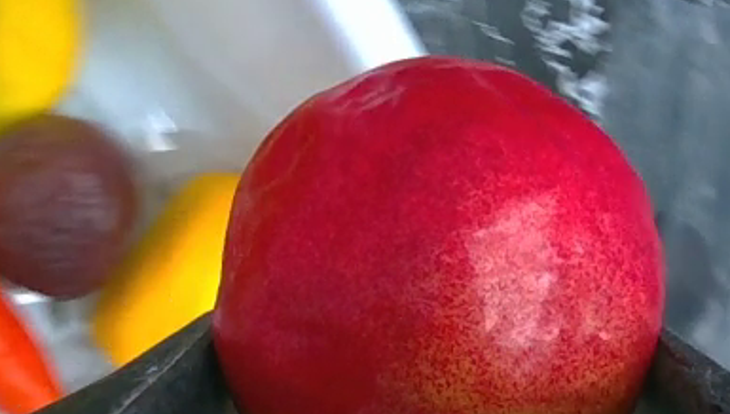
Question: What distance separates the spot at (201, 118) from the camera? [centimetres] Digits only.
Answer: 31.9

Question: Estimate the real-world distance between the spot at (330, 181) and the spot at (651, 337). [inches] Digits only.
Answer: 2.0

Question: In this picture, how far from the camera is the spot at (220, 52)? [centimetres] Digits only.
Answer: 28.1

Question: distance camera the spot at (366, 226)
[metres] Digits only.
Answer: 0.106

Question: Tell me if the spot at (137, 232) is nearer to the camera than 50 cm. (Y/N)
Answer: Y

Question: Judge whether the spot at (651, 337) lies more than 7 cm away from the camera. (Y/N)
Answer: Y

